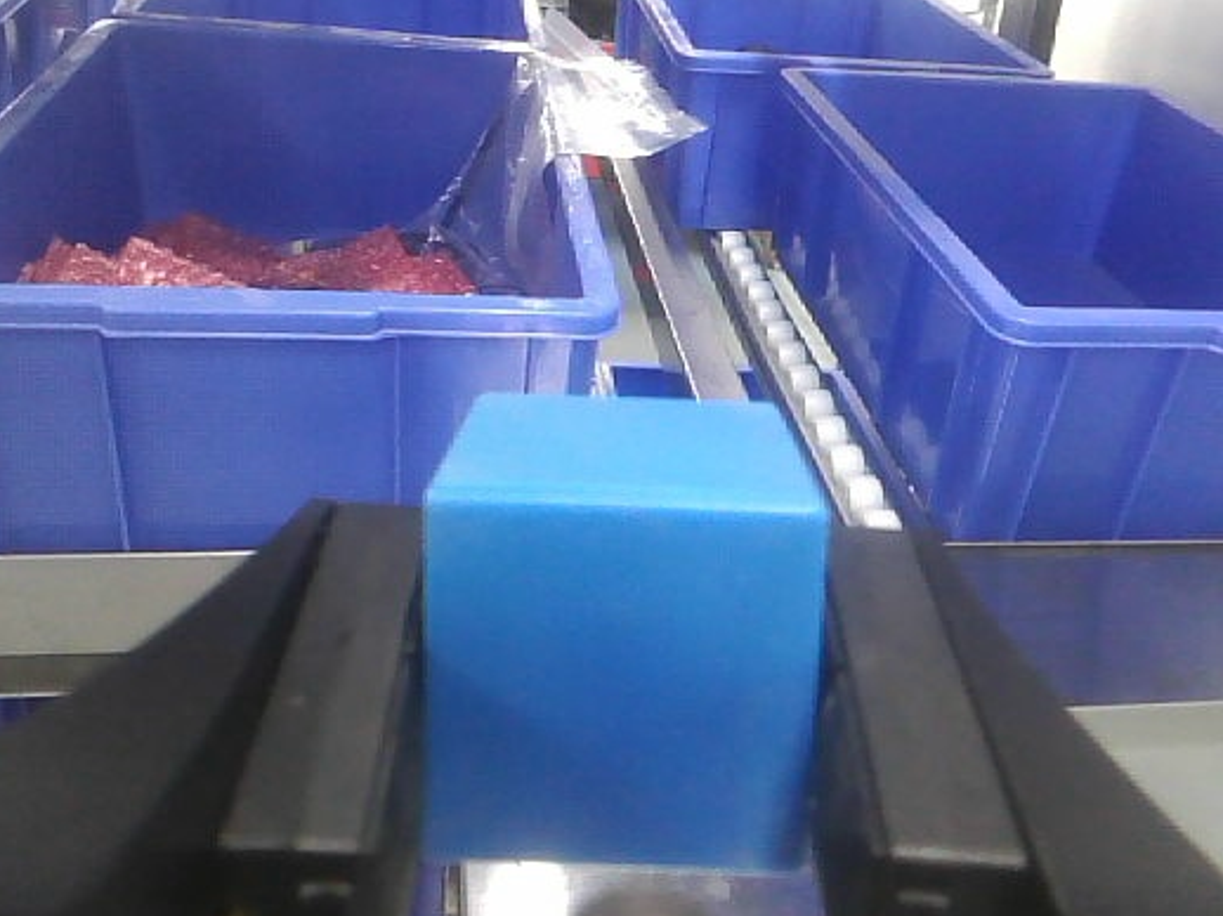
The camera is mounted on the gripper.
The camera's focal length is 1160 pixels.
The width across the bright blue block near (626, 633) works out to 3.4 centimetres.
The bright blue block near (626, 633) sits 9.8 centimetres from the camera.
